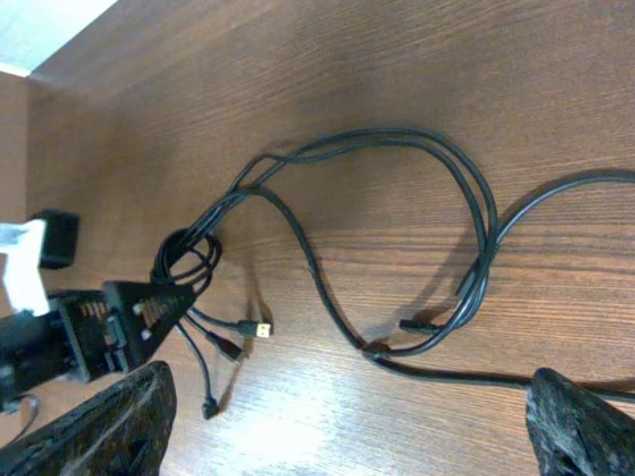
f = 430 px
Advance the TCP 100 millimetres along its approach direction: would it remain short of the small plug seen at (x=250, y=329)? Yes.
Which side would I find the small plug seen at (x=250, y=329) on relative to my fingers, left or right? Left.
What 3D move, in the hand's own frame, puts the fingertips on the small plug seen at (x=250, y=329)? Left: 108 millimetres / down: 196 millimetres / forward: 283 millimetres.
